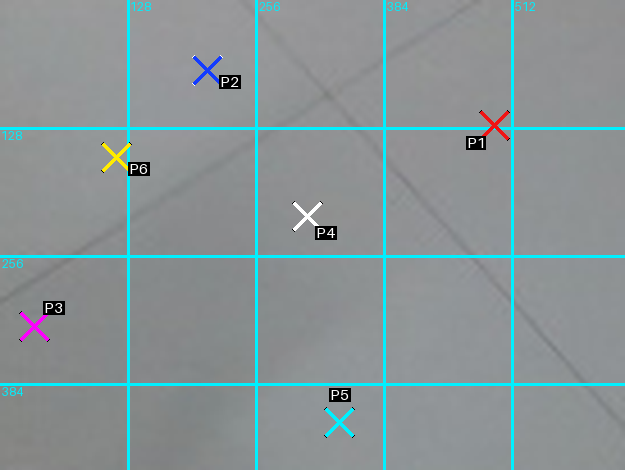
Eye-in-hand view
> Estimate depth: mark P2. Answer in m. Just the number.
0.213
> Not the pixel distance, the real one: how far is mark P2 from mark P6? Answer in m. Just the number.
0.030
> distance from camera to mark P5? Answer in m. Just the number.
0.188
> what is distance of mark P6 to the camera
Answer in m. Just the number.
0.198
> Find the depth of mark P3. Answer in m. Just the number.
0.178
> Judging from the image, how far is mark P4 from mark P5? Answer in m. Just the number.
0.043
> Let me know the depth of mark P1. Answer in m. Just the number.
0.228
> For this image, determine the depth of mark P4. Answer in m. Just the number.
0.205
